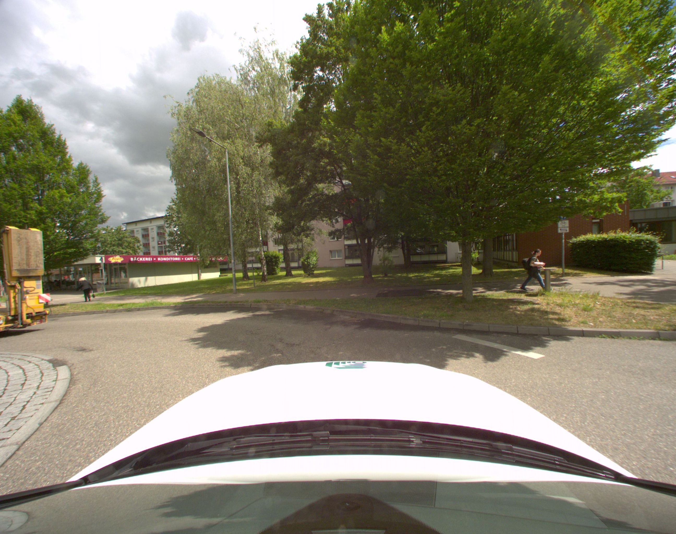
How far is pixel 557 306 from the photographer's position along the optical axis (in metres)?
6.53

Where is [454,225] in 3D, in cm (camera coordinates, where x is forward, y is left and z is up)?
(681, -301, 105)

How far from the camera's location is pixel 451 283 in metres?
11.9

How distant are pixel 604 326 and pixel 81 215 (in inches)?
843

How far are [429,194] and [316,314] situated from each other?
4.95 meters

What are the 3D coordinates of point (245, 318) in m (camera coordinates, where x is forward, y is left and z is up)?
(8.47, 3.25, -1.74)

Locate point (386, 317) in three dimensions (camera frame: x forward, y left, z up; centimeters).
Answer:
(691, -120, -141)

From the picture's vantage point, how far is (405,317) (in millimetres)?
6574

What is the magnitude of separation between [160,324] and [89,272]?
99.2 feet

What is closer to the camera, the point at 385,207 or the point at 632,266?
the point at 385,207

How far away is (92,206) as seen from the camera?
14.4m

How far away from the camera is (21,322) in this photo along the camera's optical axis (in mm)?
8046

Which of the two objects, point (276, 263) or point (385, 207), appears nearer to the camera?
point (385, 207)

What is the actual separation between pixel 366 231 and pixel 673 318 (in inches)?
375

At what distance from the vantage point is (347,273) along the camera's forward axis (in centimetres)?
2401

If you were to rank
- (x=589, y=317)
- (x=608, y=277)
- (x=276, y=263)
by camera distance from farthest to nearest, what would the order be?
(x=276, y=263) → (x=608, y=277) → (x=589, y=317)

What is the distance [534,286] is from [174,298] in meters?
18.0

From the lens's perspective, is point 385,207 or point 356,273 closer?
point 385,207

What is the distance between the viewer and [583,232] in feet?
51.3

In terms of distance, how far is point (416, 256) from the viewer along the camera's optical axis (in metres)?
31.3

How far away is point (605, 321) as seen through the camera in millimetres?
5057

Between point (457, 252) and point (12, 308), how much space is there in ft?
109

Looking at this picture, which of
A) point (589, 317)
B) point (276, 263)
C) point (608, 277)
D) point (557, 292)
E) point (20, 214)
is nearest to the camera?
point (589, 317)
